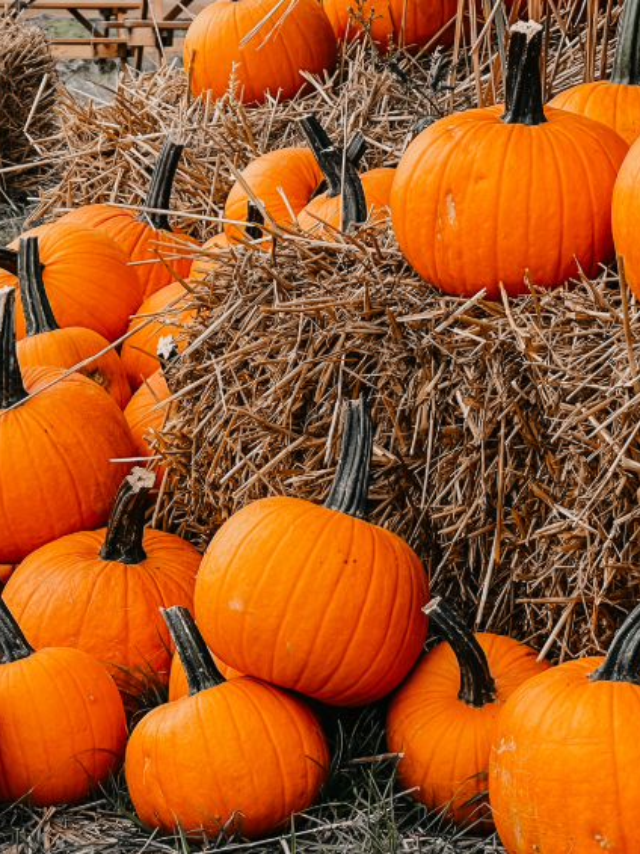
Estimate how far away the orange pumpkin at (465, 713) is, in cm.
206.8
